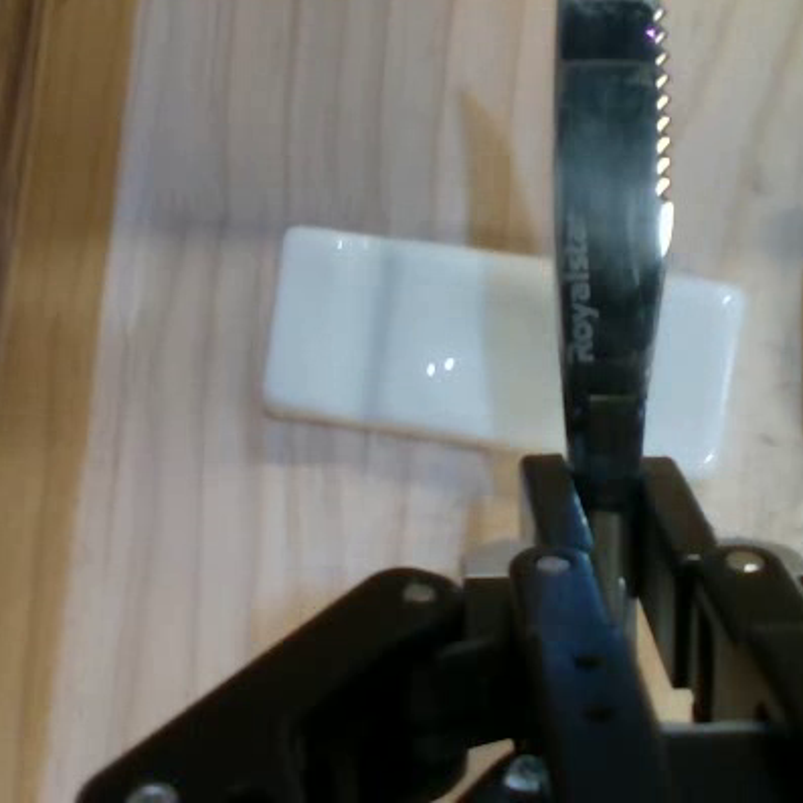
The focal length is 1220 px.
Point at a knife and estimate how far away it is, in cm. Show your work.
Location: (611, 120)
Edges: (555, 173), (666, 173)
Span in the image = 666 − 555 = 111 px
Physical span ≈ 1.4 cm
Distance = focal length × physical span ÷ span in the image = 1220 × 1.4 ÷ 111 = 15.4 cm
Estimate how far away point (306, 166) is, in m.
0.31
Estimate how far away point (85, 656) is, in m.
0.30
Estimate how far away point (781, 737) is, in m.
0.10
